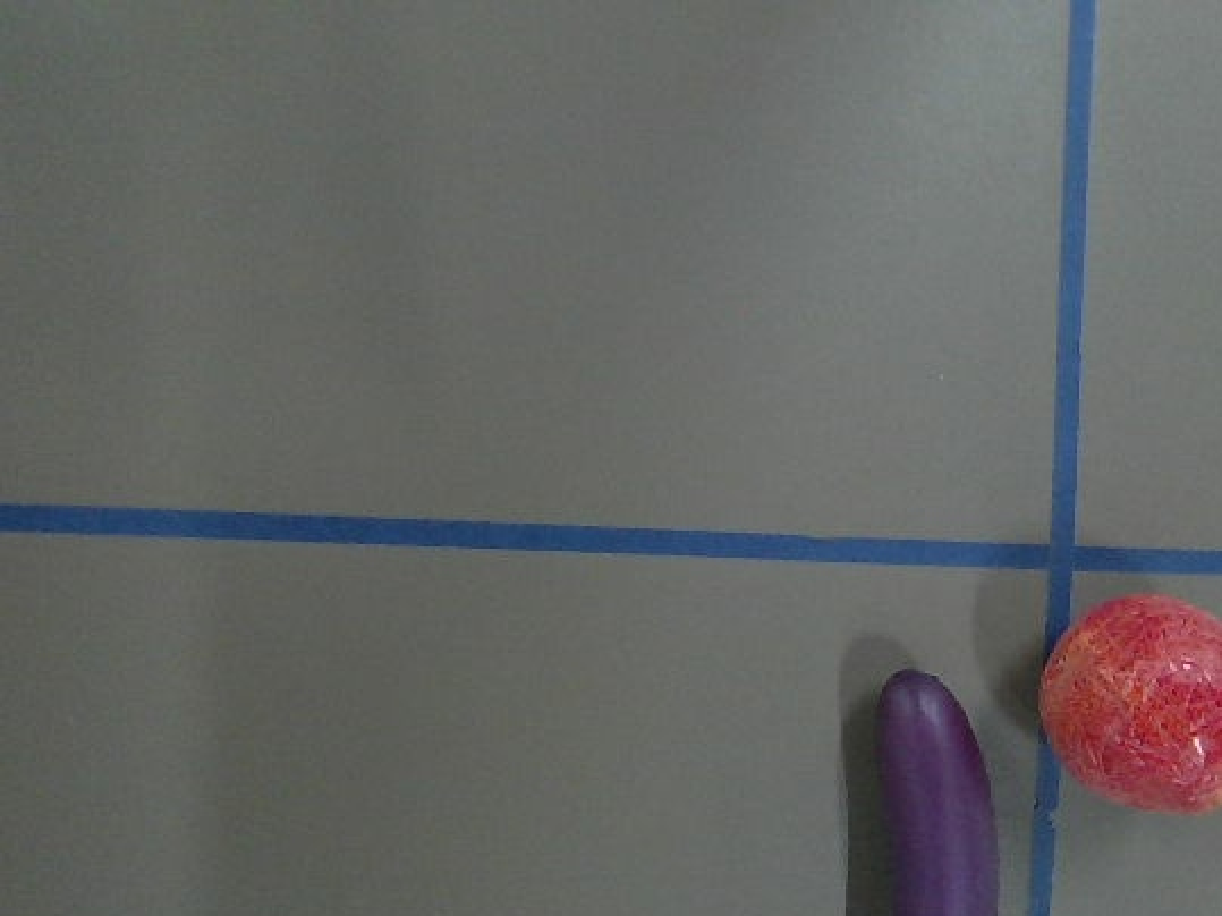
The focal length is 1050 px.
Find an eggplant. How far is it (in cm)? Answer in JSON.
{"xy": [935, 772], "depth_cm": 37.6}
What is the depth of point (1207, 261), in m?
0.41
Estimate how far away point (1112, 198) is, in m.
0.41
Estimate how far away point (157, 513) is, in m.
0.37
